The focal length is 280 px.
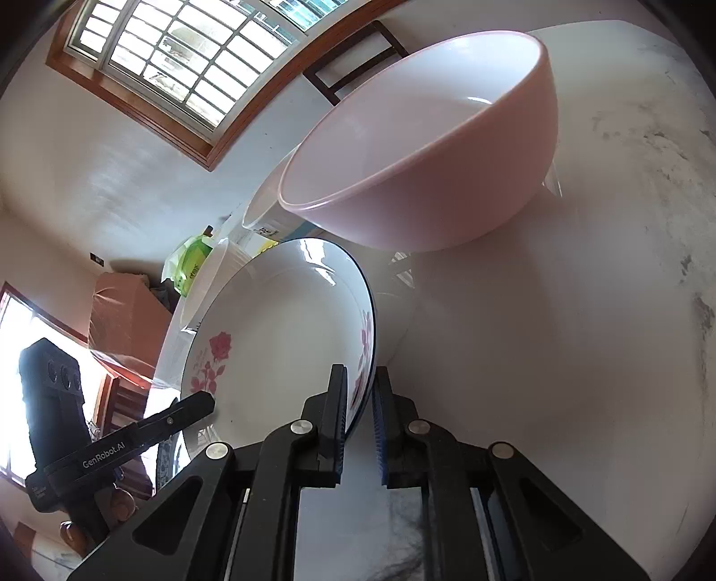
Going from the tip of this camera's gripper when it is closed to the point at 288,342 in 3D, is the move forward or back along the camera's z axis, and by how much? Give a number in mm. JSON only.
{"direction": "forward", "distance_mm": 62}

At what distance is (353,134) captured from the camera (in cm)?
16.1

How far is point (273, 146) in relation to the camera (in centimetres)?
103.6

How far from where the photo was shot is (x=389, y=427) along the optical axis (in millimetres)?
77

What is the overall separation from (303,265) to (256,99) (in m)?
1.088

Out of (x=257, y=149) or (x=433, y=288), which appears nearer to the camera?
(x=433, y=288)

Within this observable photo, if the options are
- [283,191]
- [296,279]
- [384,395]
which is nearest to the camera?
[384,395]

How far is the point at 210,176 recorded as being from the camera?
1.165 meters

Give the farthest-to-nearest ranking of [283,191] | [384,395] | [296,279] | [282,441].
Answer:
[296,279] → [283,191] → [384,395] → [282,441]

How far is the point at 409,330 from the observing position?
0.143 meters

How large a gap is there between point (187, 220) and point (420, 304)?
176.5cm

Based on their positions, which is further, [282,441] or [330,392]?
[330,392]

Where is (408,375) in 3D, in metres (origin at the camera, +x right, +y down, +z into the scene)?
(0.025, 0.035, 0.131)

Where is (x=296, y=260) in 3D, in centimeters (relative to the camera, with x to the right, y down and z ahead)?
(-4.3, -3.0, 19.1)

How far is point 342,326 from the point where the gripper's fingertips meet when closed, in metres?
0.040

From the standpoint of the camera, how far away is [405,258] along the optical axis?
0.555 feet

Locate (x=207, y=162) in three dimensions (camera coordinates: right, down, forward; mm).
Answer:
(-740, -700, 1087)

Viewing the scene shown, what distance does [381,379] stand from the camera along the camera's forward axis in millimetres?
105

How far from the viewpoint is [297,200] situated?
0.122 meters

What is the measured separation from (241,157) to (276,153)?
7.38 inches

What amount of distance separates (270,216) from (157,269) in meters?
2.349

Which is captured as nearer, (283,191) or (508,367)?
(508,367)

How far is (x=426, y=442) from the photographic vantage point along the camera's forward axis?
0.231 feet

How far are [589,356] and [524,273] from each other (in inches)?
1.99

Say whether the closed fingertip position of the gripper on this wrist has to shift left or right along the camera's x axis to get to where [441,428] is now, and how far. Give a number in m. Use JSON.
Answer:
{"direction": "right", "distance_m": 0.025}

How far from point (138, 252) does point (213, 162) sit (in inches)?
49.59

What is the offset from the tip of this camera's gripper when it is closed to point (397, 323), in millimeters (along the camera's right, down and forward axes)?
(21, -25, 22)
